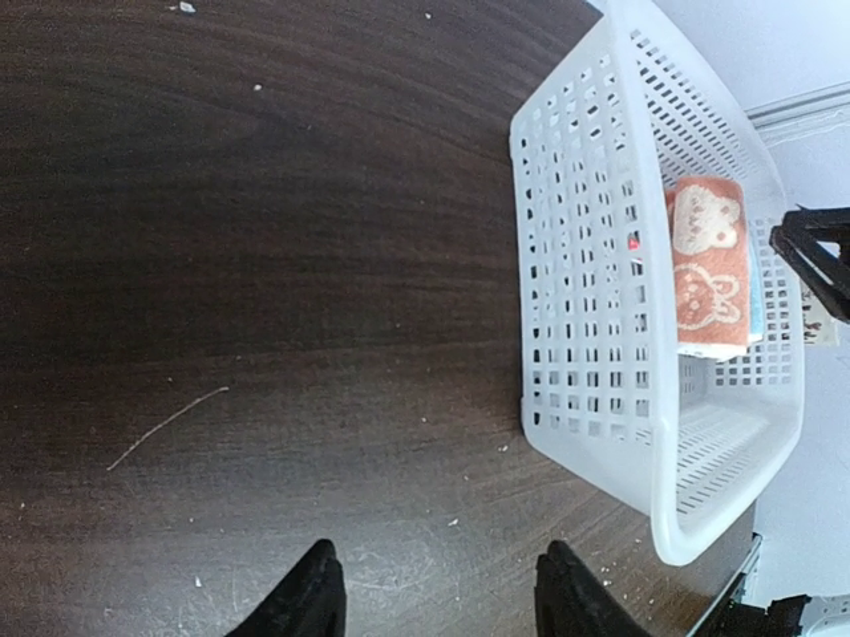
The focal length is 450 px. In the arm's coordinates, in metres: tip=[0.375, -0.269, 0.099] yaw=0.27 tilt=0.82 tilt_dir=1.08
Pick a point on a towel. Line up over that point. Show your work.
Towel: pixel (709, 224)
Spot straight below the gripper: (305, 489)
Error right in the picture ≈ 0.258 m
Error up in the picture ≈ 0.156 m
Picture right, in the arm's axes = (cos(yaw), sin(yaw)) = (cos(0.27), sin(0.27)) = (0.964, 0.267)
Picture up, in the arm's axes = (-sin(yaw), cos(yaw)) = (-0.267, 0.964)
Move = error right × picture right + error up × picture up = 0.258 × (0.964, 0.267) + 0.156 × (-0.267, 0.964) = (0.207, 0.219) m
New position = tip + move = (0.375, -0.269) + (0.207, 0.219) = (0.582, -0.050) m
Distance to move = √(0.207² + 0.219²) = 0.301 m
Lined up before the move (within 0.02 m)? 0.301 ≥ 0.02, so no
